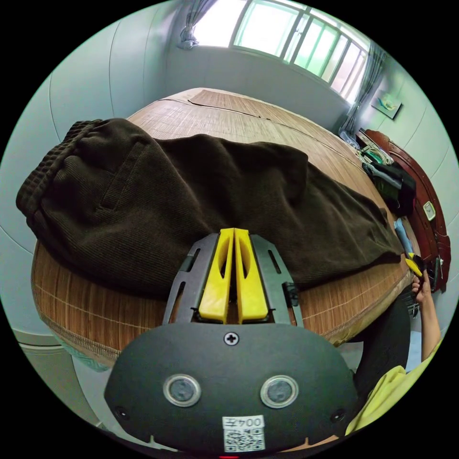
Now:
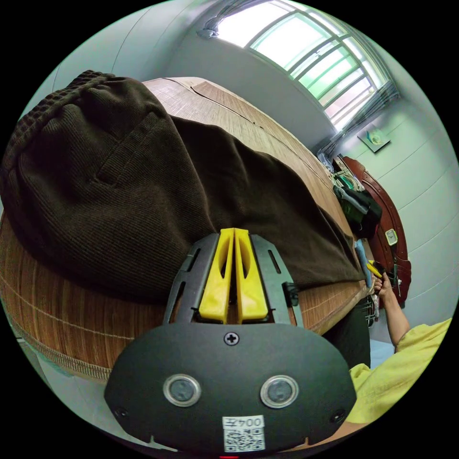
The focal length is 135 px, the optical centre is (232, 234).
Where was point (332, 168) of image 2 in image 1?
[357, 144]
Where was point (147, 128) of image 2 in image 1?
[135, 157]
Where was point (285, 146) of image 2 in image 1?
[298, 131]
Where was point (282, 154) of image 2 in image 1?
[295, 140]
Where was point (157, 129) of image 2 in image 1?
[144, 155]
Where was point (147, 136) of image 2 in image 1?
[136, 164]
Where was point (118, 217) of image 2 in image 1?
[117, 233]
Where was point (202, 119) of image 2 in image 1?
[202, 128]
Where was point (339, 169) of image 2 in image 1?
[364, 144]
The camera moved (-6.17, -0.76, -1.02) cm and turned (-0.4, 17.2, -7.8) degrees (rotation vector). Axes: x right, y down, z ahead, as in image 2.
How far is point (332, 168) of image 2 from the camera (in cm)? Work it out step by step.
Same point in image 1: (357, 144)
Lens distortion: too large to triangulate
Depth: about 196.8 cm
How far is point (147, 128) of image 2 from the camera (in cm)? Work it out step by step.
Same point in image 1: (135, 157)
Lens distortion: too large to triangulate
Depth: about 11.7 cm
